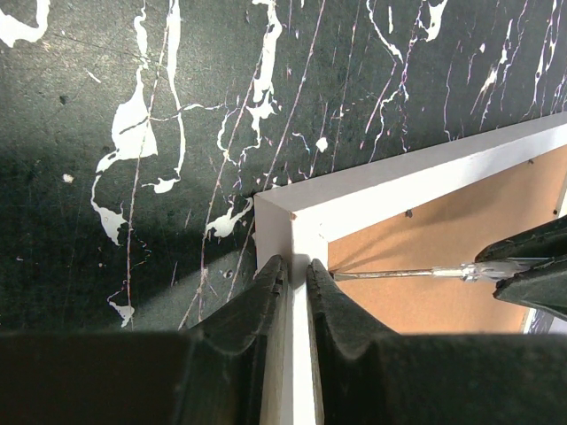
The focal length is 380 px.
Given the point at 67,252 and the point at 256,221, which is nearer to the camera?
the point at 67,252

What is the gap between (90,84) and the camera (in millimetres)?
108

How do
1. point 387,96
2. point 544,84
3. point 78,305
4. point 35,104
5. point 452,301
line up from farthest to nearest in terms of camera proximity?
point 544,84
point 452,301
point 387,96
point 78,305
point 35,104

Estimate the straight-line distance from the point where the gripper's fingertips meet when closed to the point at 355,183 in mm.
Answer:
44

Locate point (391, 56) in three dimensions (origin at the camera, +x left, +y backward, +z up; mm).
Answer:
(-51, -178, 74)

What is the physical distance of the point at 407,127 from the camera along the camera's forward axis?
20.3 cm

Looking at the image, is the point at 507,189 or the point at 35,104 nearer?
the point at 35,104

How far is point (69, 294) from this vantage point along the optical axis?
0.399 ft

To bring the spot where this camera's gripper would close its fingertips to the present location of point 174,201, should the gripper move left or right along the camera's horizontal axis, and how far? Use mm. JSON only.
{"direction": "left", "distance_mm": 42}

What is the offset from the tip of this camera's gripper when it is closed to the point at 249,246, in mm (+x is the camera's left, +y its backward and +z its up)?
(19, -11, 5)

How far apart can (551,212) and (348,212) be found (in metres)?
0.291

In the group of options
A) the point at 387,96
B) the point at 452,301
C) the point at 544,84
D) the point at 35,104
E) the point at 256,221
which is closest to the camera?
the point at 35,104

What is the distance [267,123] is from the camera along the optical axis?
0.147m

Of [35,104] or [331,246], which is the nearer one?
[35,104]

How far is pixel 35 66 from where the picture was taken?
0.325 feet

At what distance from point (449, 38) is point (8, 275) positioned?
221 mm

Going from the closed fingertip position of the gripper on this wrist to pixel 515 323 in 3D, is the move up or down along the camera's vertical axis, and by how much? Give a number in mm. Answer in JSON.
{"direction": "down", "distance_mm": 93}

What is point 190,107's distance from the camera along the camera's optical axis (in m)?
0.127

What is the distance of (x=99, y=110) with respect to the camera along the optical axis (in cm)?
11.1

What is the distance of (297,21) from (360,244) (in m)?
0.097

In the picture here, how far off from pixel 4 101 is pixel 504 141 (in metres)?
0.251

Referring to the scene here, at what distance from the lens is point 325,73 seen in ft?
0.515

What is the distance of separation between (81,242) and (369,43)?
13.8 cm

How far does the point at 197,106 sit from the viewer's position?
128 millimetres

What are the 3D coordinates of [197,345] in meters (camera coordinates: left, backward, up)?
(0.009, -0.039, -0.013)

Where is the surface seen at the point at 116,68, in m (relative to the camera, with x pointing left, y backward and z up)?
(0.047, -0.110, 0.041)

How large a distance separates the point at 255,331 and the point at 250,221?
0.275 ft
